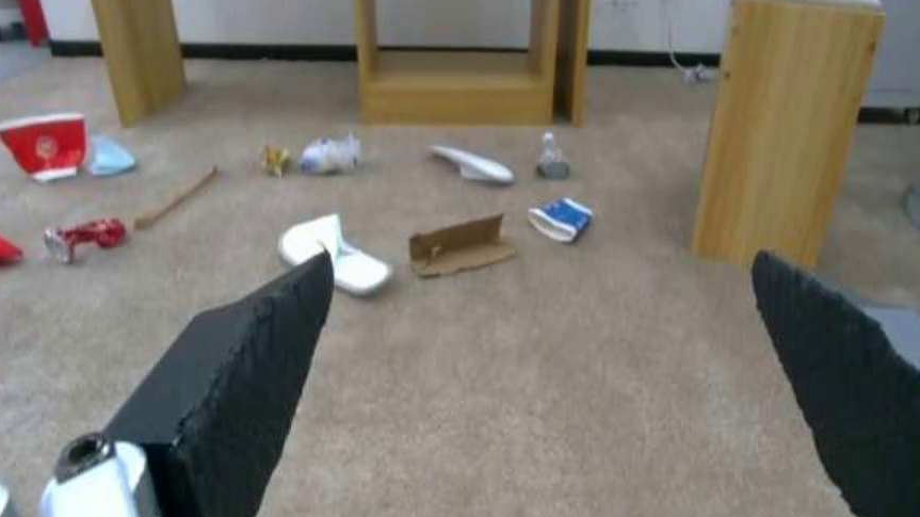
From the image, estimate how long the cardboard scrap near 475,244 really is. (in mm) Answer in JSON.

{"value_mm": 197}

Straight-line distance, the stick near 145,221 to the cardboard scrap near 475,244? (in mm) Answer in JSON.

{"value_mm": 697}

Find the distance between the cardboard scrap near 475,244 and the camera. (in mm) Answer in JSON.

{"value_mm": 1045}

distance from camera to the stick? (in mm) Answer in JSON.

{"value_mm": 1064}

